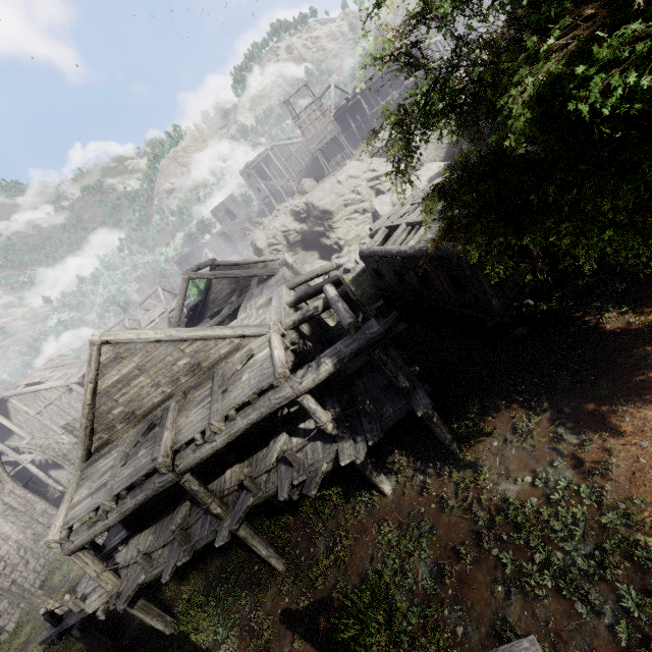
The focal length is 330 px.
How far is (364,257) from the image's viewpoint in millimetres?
18812

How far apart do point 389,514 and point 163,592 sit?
1031 centimetres

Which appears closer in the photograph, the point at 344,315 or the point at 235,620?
the point at 344,315

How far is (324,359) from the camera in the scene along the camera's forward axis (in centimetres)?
867

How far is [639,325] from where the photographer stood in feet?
29.7

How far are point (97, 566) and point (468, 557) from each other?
1094 cm

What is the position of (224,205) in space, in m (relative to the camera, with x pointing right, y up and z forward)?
(-20.85, 24.83, 67.06)

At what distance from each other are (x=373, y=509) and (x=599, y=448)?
20.2 feet

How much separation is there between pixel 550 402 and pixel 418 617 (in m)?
6.32

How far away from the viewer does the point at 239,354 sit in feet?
35.2

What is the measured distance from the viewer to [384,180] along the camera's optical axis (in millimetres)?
28844

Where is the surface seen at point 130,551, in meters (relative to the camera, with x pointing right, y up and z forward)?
(-6.82, -7.88, 11.39)

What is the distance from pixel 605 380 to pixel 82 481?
16.4 m

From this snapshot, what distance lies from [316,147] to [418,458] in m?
34.2

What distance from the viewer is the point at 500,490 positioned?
8242mm

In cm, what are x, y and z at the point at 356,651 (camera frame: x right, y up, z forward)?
(71, -768, 769)

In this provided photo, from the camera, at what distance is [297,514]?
39.0ft

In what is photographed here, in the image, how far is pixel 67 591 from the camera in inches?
705

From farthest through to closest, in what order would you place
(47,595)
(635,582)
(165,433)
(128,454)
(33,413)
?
1. (33,413)
2. (47,595)
3. (128,454)
4. (165,433)
5. (635,582)

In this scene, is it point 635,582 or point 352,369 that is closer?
point 635,582

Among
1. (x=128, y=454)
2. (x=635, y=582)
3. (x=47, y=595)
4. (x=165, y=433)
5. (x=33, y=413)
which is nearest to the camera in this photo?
(x=635, y=582)

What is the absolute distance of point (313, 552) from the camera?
1029 cm

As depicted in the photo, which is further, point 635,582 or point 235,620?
point 235,620
